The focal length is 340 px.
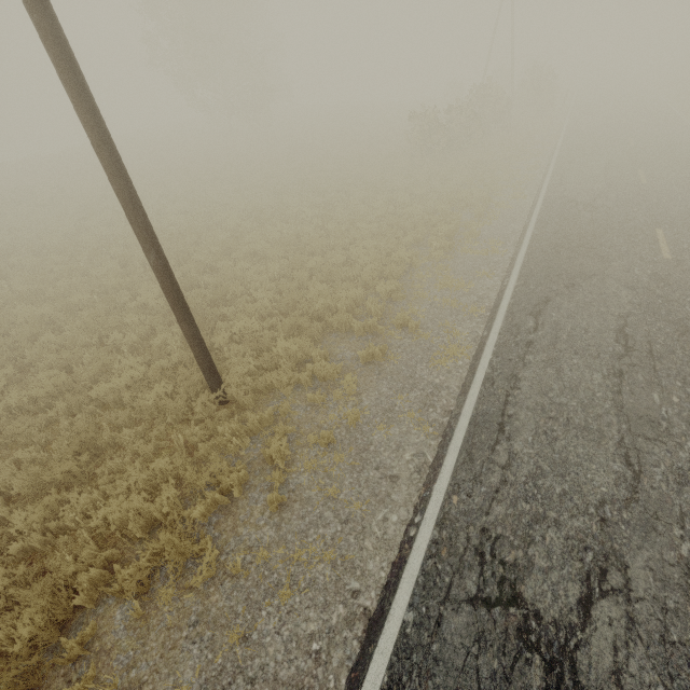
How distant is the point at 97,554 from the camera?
5.04 metres

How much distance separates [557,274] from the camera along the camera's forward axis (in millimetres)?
9594

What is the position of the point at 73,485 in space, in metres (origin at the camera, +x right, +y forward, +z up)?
(-4.83, 6.14, -2.51)

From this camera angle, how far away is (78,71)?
13.0 feet

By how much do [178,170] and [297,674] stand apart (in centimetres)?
2812

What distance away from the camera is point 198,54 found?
1107 inches

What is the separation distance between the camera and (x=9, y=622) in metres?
4.36

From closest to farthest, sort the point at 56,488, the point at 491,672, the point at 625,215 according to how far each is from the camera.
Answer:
the point at 491,672
the point at 56,488
the point at 625,215

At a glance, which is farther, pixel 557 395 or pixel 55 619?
pixel 557 395

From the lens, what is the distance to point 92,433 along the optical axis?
6.35 metres

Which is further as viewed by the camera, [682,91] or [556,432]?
[682,91]

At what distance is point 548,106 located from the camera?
95.8 feet

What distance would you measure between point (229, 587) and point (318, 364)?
4059mm

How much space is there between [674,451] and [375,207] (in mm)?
13280

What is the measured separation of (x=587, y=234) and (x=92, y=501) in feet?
48.2

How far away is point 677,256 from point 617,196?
5.29 m

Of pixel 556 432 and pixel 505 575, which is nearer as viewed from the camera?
pixel 505 575

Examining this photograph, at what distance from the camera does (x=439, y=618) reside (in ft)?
13.2

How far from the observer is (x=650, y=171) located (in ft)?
51.0

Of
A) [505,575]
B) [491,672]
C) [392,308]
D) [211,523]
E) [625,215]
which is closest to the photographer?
[491,672]

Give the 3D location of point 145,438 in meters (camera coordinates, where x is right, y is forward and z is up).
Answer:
(-3.92, 6.76, -1.83)

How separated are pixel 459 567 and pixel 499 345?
470 cm
